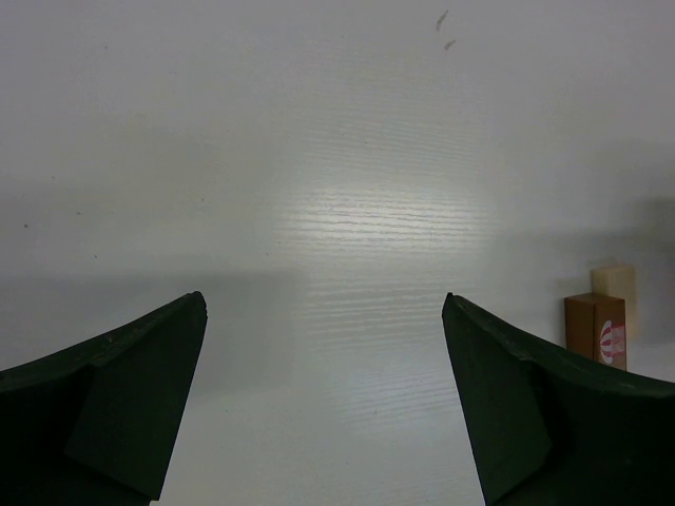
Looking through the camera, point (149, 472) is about 10.7 cm away.
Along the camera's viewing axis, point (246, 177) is 24.9 cm out.
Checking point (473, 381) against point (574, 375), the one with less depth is point (574, 375).
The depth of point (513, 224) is 30.7 cm.
